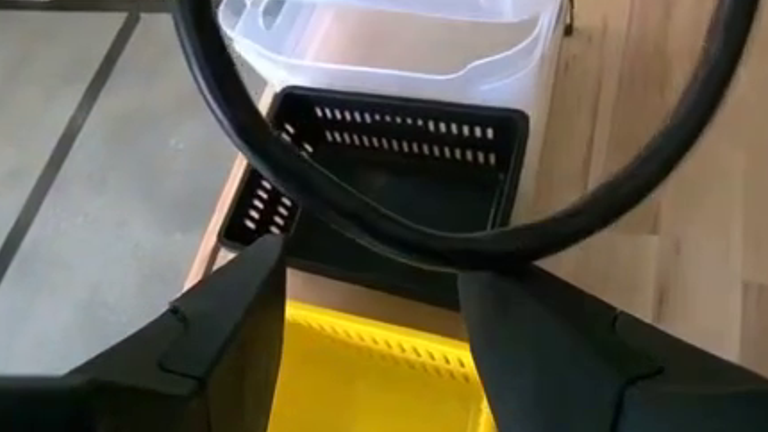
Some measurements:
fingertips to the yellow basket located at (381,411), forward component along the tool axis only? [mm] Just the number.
176
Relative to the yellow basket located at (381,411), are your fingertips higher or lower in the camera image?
higher
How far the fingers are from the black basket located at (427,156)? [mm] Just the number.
313
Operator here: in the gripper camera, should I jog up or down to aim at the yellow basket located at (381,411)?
down
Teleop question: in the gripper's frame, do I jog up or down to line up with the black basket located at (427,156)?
down
